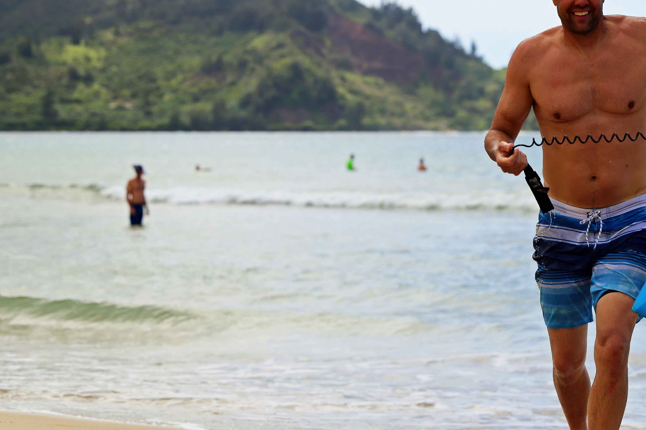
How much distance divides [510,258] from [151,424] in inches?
395

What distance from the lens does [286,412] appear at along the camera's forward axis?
611 centimetres

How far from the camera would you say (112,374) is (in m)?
7.56

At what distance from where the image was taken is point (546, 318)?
12.4 feet

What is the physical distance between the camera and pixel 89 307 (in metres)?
10.7

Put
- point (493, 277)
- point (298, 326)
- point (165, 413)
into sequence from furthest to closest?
1. point (493, 277)
2. point (298, 326)
3. point (165, 413)

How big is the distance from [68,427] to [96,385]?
5.89ft

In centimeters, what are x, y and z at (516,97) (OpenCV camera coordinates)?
(80, -49, 380)

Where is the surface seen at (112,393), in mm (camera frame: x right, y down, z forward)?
(-1472, 1257, 6810)

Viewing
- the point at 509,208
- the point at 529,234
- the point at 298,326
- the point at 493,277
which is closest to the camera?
the point at 298,326

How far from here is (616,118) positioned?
11.9ft

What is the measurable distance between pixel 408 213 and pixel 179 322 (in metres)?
17.1

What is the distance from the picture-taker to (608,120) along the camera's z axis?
3.62 meters

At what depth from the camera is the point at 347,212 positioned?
27.5 m

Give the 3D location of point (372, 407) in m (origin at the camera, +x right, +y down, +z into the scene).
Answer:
(0.33, 1.27, 6.23)

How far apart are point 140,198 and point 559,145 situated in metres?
18.6

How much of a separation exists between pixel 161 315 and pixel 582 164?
732 centimetres

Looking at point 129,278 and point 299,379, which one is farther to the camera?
point 129,278

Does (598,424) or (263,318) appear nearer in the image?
(598,424)

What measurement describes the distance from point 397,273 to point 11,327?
17.7ft

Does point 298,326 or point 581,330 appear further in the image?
point 298,326

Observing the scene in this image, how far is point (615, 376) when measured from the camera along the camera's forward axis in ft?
11.1

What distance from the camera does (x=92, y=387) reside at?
23.1 ft
